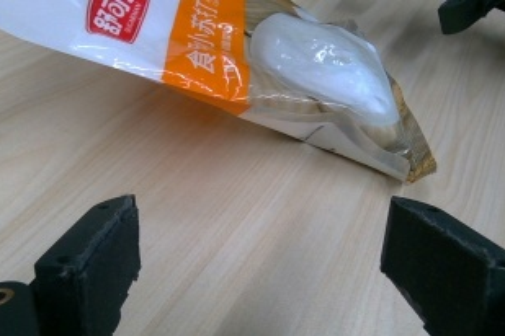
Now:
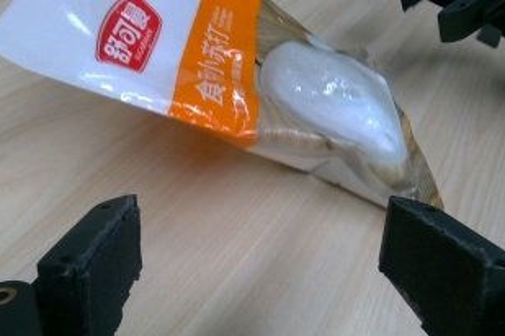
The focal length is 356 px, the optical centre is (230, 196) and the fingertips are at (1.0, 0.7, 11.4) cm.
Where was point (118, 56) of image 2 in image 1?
[108, 28]
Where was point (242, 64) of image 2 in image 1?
[232, 36]
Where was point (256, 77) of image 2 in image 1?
[245, 48]
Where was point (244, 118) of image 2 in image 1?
[236, 84]
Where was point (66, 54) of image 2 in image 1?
[57, 24]
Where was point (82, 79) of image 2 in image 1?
[74, 48]
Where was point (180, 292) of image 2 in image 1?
[182, 257]
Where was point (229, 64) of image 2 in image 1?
[219, 36]
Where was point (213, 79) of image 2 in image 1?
[203, 49]
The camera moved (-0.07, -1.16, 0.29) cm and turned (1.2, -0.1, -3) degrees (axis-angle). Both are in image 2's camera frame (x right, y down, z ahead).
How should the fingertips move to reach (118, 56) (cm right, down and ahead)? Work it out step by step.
In image 1: (108, 28)
Lens distortion: small
Without the rotation = (108, 28) rotated by (-1.2, 0.1, 3) degrees = (119, 31)
Shift in y = 31 - 56 = -25 px
Pixels from centre = 31 - 196 = -165 px
Depth = (focal length * move down - pixels from centre * move ahead) / shift = (356 * (-1.16) - (-165) * 0.29) / (-25) = (-412.96 - (-47.85)) / (-25) = -365.11 / (-25) = 14.6 cm
Right of the camera = (x - centre x) * depth / focal length = (118 - 230) * 14.6 / 356 = -4.6 cm
Down from the camera = (y - centre y) * depth / focal length = (56 - 196) * 14.6 / 356 = -5.7 cm
Offset = (right, down, depth) - fingertips = (-4.6, -5.7, 14.6) - (1.0, 0.7, 11.4) = (-5.6, -6.4, 3.2) cm
Is that point where the fingertips would close? no
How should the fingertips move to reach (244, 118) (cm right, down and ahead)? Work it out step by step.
In image 1: (236, 84)
Lens distortion: small
Without the rotation = (236, 84) rotated by (-1.2, 0.1, 3) degrees = (242, 93)
Shift in y = 93 - 118 = -25 px
Pixels from centre = 93 - 196 = -103 px
Depth = (focal length * move down - pixels from centre * move ahead) / shift = (356 * (-1.16) - (-103) * 0.29) / (-25) = (-412.96 - (-29.87)) / (-25) = -383.09 / (-25) = 15.3 cm
Right of the camera = (x - centre x) * depth / focal length = (244 - 230) * 15.3 / 356 = 0.6 cm
Down from the camera = (y - centre y) * depth / focal length = (118 - 196) * 15.3 / 356 = -3.4 cm
Offset = (right, down, depth) - fingertips = (0.6, -3.4, 15.3) - (1.0, 0.7, 11.4) = (-0.4, -4.1, 3.9) cm
Is that point where the fingertips would close? no
